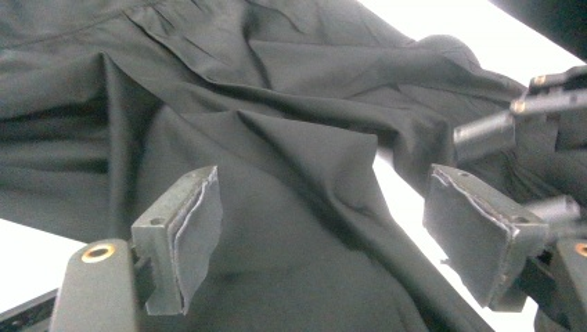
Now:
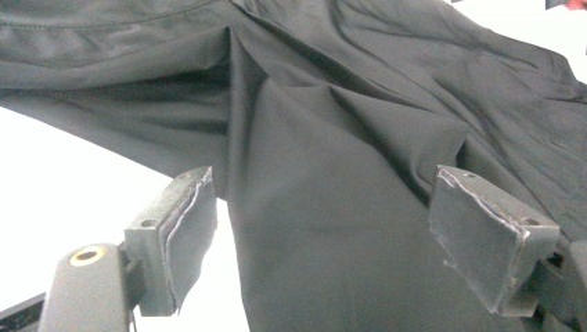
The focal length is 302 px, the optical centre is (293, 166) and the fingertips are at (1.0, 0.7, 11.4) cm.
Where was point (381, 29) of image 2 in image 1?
[300, 42]
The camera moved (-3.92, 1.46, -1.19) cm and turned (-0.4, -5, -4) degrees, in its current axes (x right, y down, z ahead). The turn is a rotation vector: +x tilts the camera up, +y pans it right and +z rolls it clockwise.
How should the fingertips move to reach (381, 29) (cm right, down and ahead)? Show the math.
Match in image 1: (300, 42)
Lens distortion: small
Without the rotation = (300, 42) rotated by (0.4, 5, 4) degrees = (335, 40)
Parallax in x = 335 - 381 = -46 px
Pixels from centre = 335 - 293 = 42 px
Depth = (focal length · move right - pixels from centre · move ahead) / parallax = (302 · (-3.92) - 42 · (-1.19)) / (-46) = (-1183.84 - (-49.98)) / (-46) = -1133.86 / (-46) = 24.6 cm
Right of the camera = (x - centre x) · depth / focal length = (381 - 293) · 24.6 / 302 = 7.2 cm
Down from the camera = (y - centre y) · depth / focal length = (29 - 166) · 24.6 / 302 = -11.2 cm
Offset = (right, down, depth) - fingertips = (7.2, -11.2, 24.6) - (1.0, 0.7, 11.4) = (6.2, -11.9, 13.2) cm
Between the fingers? no
